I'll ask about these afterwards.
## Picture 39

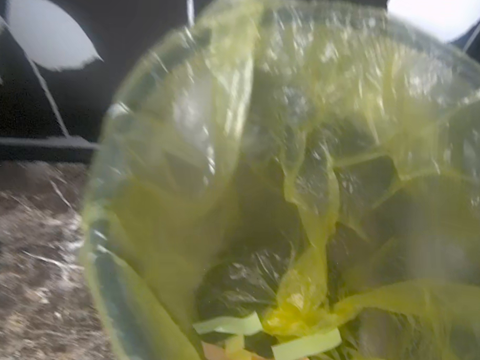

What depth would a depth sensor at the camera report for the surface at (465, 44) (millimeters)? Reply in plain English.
Roughly 376 millimetres from the viewpoint.

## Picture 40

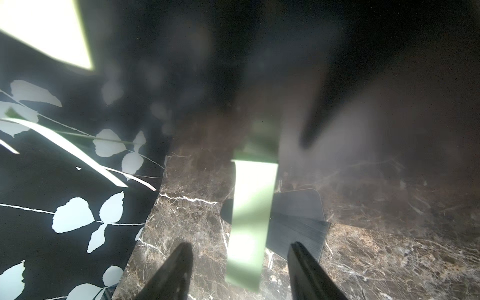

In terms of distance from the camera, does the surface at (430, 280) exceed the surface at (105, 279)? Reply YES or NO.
NO

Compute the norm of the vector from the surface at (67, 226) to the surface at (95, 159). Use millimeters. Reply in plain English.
About 198 millimetres apart.

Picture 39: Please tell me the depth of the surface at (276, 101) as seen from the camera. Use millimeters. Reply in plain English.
That's 242 millimetres.

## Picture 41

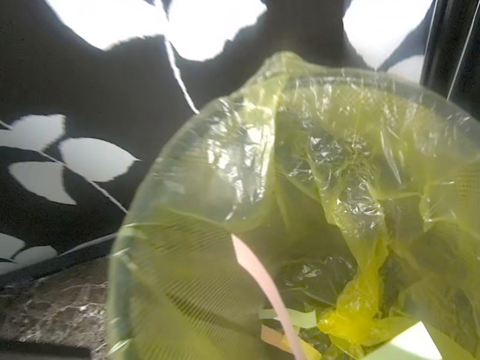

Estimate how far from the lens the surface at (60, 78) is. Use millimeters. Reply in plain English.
I'd estimate 370 millimetres.

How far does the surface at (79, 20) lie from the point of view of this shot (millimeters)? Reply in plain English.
The camera is 330 millimetres from the surface at (79, 20).

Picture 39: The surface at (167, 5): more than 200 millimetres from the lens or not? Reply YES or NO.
YES

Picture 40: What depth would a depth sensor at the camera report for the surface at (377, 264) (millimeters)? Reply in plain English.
296 millimetres.

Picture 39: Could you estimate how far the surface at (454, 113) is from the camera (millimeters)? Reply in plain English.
Roughly 211 millimetres from the viewpoint.

